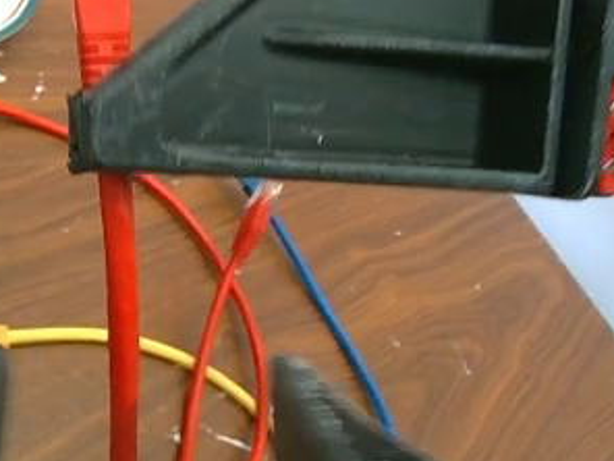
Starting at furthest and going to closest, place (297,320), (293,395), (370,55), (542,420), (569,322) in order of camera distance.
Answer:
(569,322) → (542,420) → (297,320) → (370,55) → (293,395)

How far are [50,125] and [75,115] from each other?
0.303 metres

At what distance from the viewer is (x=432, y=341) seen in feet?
1.776

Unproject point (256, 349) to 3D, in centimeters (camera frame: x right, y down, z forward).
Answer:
(-2.7, 6.2, 41.9)

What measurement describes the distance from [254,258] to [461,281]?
19.6cm

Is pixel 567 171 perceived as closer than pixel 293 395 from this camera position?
No

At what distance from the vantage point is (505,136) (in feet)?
0.499

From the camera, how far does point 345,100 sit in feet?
0.478

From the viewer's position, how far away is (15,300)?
0.349 meters

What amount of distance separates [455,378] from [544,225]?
0.984 feet

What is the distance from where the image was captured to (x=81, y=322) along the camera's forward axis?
365mm

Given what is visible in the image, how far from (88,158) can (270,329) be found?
1.065 feet

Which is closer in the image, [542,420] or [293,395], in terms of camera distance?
[293,395]

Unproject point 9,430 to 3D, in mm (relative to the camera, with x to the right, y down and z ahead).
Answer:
(-120, 81, 312)

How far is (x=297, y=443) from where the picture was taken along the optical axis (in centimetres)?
11.7

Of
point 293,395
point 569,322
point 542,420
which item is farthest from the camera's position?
point 569,322

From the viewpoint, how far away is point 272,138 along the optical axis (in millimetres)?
141

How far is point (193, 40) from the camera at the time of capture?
0.133 metres

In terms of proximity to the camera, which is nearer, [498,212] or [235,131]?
[235,131]

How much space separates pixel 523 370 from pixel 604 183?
1.544ft

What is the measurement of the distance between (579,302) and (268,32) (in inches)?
24.64

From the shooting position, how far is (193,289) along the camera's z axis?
0.426 metres

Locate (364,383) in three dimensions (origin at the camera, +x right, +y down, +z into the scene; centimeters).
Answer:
(3.1, 8.7, 46.9)
